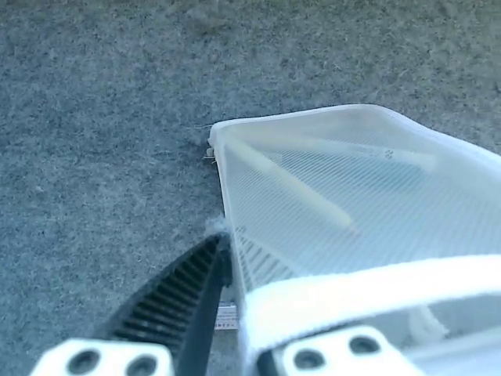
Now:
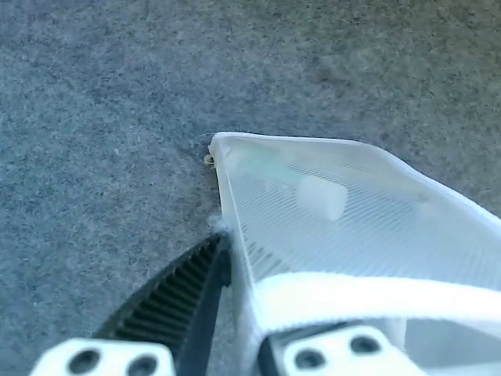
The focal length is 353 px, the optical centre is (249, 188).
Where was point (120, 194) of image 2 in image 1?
[59, 226]
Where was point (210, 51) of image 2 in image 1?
[87, 56]
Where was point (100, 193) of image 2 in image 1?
[42, 233]
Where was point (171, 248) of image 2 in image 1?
[125, 255]
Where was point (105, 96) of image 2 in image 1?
[9, 143]
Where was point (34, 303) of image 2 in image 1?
[27, 351]
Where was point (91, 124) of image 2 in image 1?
[7, 175]
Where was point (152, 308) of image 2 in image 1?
on the gripper
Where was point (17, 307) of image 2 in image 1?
[15, 360]
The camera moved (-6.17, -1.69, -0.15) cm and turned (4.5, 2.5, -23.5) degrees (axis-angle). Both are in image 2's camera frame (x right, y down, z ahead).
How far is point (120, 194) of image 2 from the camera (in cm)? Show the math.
In image 1: (59, 226)
Lens distortion: small
With the camera's turn undone = (59, 226) rotated by (-4.5, -2.5, 23.5) degrees = (33, 170)
Disparity in x = 33 - 120 = -87 px
Pixels from centre = 33 - 249 = -216 px
Depth = (focal length * move right - pixels from centre * move ahead) / disparity = (353 * (-6.17) - (-216) * (-0.15)) / (-87) = (-2178.01 - 32.4) / (-87) = -2210.41 / (-87) = 25.4 cm
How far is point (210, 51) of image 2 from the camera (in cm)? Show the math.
In image 1: (87, 56)
Lens distortion: small
With the camera's turn undone = (87, 56) rotated by (-4.5, -2.5, 23.5) degrees = (134, 29)
Disparity in x = 134 - 210 = -76 px
Pixels from centre = 134 - 249 = -115 px
Depth = (focal length * move right - pixels from centre * move ahead) / disparity = (353 * (-6.17) - (-115) * (-0.15)) / (-76) = (-2178.01 - 17.25) / (-76) = -2195.26 / (-76) = 28.9 cm
